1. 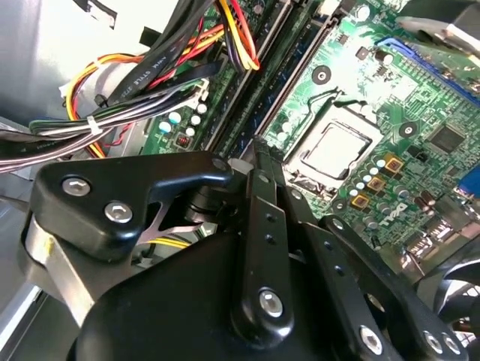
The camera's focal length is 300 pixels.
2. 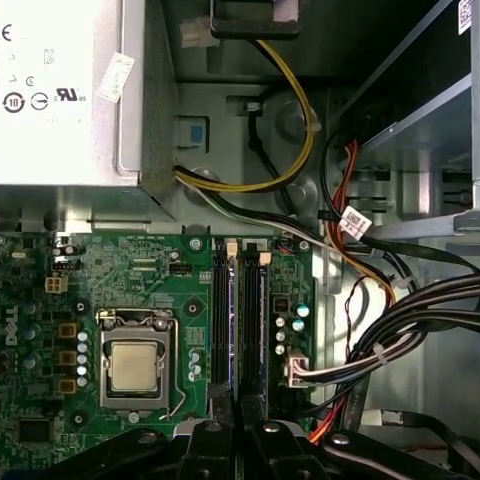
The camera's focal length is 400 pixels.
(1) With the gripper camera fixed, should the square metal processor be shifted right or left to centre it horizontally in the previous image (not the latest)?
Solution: left
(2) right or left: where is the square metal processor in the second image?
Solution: left
